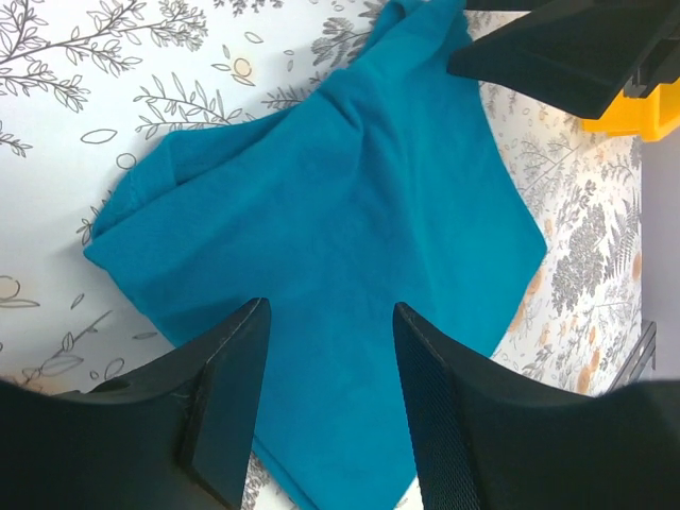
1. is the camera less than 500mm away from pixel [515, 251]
Yes
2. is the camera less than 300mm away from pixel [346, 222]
Yes
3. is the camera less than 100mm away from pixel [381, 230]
No
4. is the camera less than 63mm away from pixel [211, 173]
No
